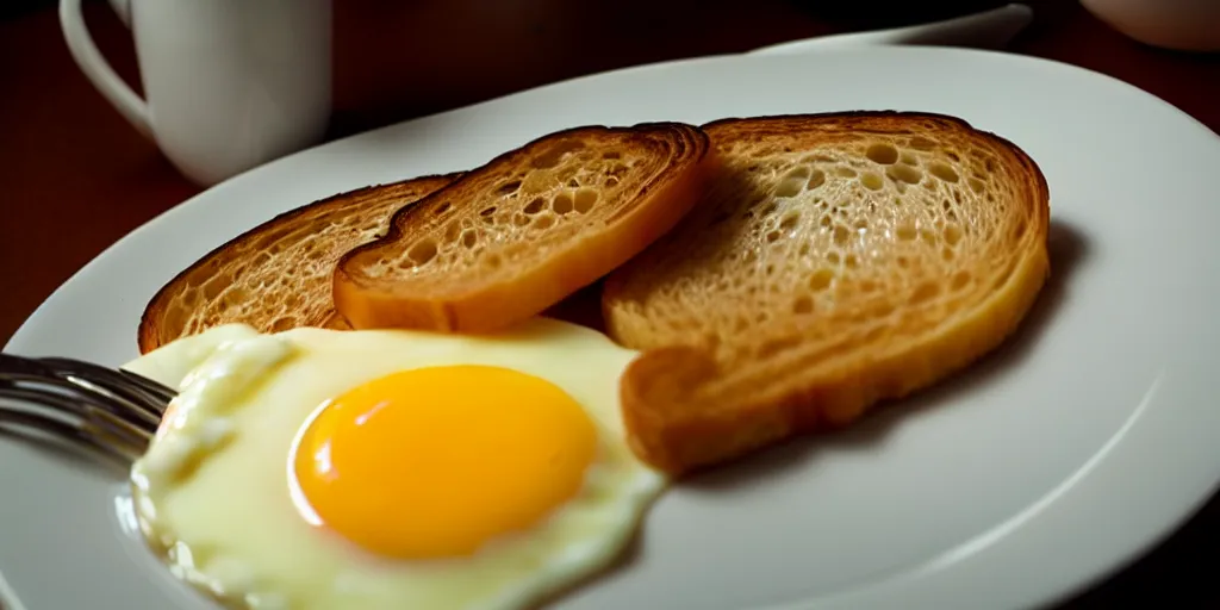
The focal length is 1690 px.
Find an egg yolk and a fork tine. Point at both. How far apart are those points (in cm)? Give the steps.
Egg yolk: at (443, 458), depth ≈ 23.5 cm
Fork tine: at (117, 384), depth ≈ 24.9 cm
Gap across the image ≈ 5.0 cm
Depth gap = 24.9 - 23.5 = 1.4 cm
Total distance = sqrt(gap across the image^2 + depth gap^2) = sqrt(5.0^2 + 1.4^2) = 5.2 cm
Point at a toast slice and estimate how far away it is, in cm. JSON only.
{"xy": [822, 277], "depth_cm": 26.2}
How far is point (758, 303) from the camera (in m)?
0.259
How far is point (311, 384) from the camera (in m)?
0.254
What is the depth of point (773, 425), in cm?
24.1
